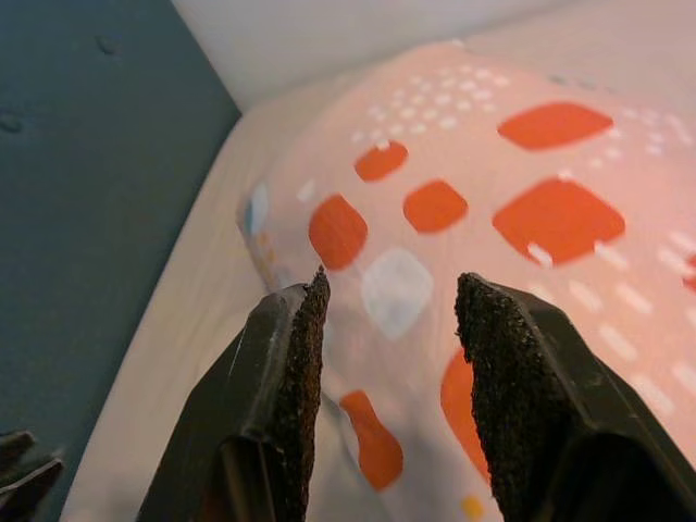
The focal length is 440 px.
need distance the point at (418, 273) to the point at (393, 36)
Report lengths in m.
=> 0.726 metres
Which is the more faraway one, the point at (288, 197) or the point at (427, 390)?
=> the point at (288, 197)
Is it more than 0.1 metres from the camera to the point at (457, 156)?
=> yes
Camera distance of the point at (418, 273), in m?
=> 0.263 metres
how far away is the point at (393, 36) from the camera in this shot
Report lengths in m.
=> 0.843 metres
